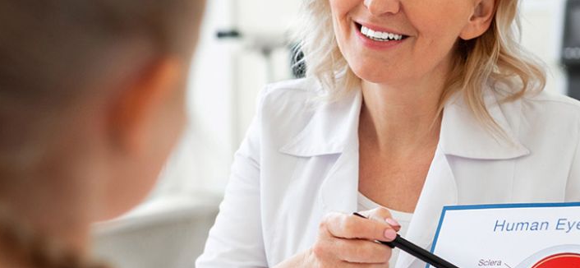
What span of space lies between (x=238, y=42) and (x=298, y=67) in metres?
1.44

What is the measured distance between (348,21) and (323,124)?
0.18m

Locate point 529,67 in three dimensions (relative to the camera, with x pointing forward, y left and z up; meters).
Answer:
(1.48, -0.38, 0.11)

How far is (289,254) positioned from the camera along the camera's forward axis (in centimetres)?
146

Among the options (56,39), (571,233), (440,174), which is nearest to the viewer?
(56,39)

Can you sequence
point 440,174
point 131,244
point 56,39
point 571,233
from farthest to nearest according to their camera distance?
point 131,244
point 440,174
point 571,233
point 56,39

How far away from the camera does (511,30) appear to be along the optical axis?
150 centimetres

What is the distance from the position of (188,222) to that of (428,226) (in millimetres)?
1907

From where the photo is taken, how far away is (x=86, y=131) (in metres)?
0.54

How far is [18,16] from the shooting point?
0.50m

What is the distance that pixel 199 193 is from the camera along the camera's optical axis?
3.36 metres

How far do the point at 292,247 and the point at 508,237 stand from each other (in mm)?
421

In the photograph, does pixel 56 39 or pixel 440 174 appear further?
pixel 440 174

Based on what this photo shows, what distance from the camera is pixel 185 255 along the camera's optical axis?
10.6 feet

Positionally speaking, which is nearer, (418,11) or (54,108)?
(54,108)

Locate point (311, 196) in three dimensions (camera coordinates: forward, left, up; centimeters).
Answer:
(148, -3, -10)

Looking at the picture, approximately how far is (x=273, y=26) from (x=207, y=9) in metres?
2.83

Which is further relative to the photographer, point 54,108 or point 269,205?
point 269,205

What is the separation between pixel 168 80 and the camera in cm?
56

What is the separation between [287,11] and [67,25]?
2903 millimetres

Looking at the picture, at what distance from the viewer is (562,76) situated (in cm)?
297

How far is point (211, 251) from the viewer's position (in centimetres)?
150

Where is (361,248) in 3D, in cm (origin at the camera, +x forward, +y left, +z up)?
(118, -9, -15)
